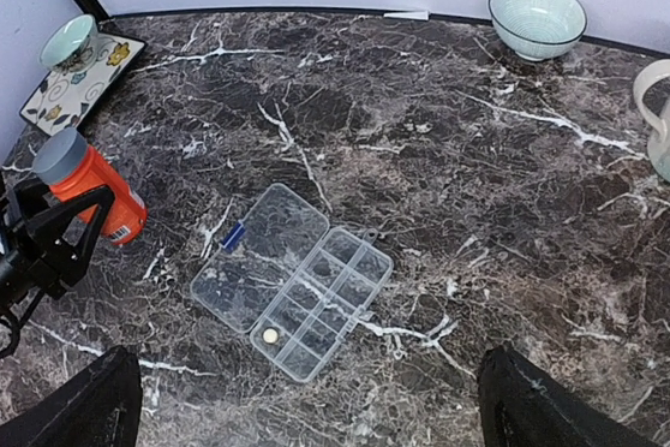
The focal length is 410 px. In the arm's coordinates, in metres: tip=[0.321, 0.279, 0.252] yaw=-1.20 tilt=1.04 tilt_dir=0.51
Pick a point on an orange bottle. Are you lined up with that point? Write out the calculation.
Orange bottle: at (67, 162)
Where the gripper would land, going straight down: (382, 393)
Gap right in the image ≈ -0.215 m
Gap up in the image ≈ 0.151 m
Image right, in the arm's axes = (cos(yaw), sin(yaw)) = (cos(-1.20), sin(-1.20)) = (0.362, -0.932)
Image up, in the arm's axes = (-sin(yaw), cos(yaw)) = (0.932, 0.362)
Move = gap right · image right + gap up · image up = -0.215 · (0.362, -0.932) + 0.151 · (0.932, 0.362) = (0.063, 0.255) m
New position = tip + move = (0.321, 0.279) + (0.063, 0.255) = (0.384, 0.534) m
Distance to move = √(0.063² + 0.255²) = 0.263 m
Lined up (within 0.02 m)? 0.263 ≥ 0.02, so no
